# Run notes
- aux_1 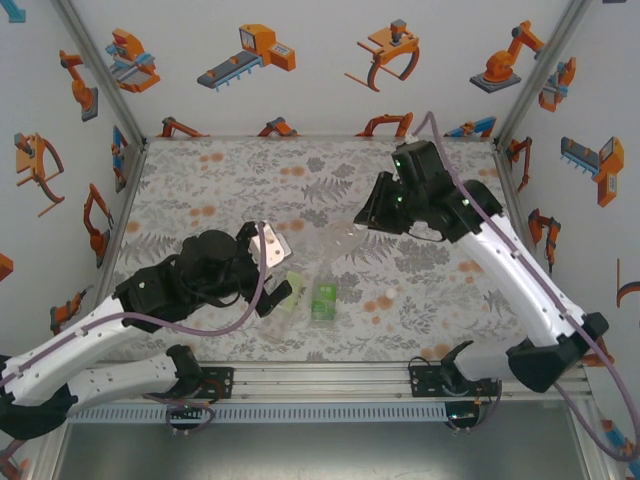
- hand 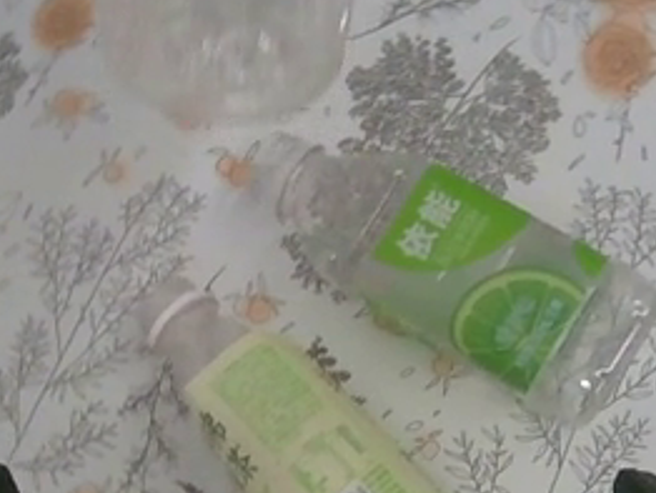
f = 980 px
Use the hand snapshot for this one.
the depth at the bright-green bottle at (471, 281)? Approx. 34.1 centimeters
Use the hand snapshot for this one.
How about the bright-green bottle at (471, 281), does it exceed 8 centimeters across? No
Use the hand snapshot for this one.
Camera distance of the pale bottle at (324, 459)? Approx. 33.5 centimeters
